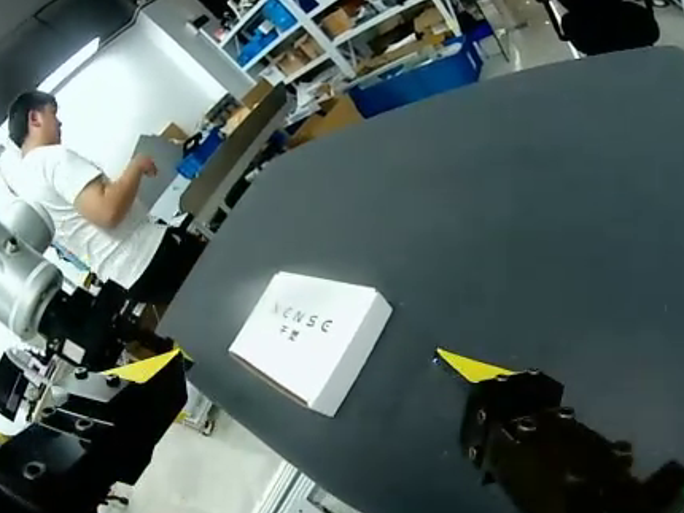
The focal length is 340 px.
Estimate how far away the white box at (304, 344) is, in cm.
38.7
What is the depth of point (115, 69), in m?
3.004
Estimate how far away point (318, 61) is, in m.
2.967
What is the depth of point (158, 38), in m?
3.210
